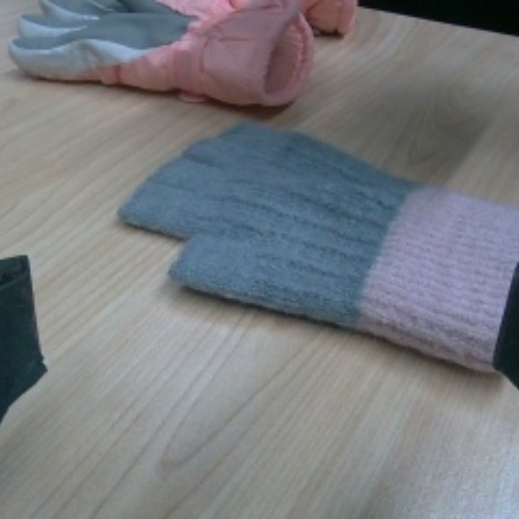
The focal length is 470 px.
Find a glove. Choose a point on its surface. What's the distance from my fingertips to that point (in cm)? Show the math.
Where the fingertips would meet: pixel (265, 286), depth ≈ 11.2 cm
Glove: pixel (223, 50), depth ≈ 24.8 cm
Ahead = object depth - fingertip depth = 24.8 - 11.2 = 13.6 cm
Right of the fingertips ≈ -0.9 cm
Down from the fingertips ≈ -11.7 cm
Straight-line distance = √(ahead² + right² + down²) = √(13.6² + (-0.9)² + (-11.7)²) = 18.0 cm
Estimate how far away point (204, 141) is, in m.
0.226
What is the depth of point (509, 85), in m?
0.307
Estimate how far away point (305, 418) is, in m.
0.133
